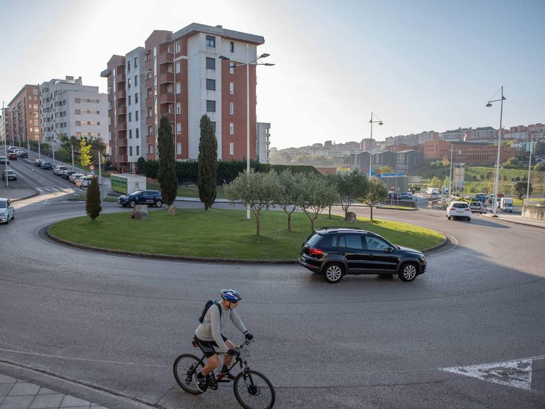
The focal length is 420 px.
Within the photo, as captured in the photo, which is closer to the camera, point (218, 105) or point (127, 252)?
point (127, 252)

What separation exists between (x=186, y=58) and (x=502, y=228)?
4596cm

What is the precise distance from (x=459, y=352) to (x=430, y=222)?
1044 inches

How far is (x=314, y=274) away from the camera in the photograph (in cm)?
1502

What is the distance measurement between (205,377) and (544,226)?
32612 millimetres

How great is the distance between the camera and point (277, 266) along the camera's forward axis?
53.5 feet

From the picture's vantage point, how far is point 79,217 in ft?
88.7

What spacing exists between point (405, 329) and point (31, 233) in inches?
772

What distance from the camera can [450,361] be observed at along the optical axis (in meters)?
8.17

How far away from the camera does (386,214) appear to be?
4029cm

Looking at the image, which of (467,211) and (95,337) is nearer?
(95,337)

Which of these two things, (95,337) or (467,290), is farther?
(467,290)

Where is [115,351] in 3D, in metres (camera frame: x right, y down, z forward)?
(-3.05, 2.86, 7.96)

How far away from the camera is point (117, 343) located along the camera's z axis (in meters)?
8.33

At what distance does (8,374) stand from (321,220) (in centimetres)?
2394

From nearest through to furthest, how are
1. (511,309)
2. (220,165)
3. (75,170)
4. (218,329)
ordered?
(218,329)
(511,309)
(220,165)
(75,170)

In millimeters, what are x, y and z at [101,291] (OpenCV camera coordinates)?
(-4961, 2508, 11841)

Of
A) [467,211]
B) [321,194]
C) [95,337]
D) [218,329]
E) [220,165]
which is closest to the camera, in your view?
[218,329]

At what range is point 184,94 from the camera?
5937 cm

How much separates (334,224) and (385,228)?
10.4 feet

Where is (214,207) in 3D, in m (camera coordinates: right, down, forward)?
(-5.63, 0.27, 39.89)

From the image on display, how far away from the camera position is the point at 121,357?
7.75m

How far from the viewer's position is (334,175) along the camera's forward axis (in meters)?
32.2
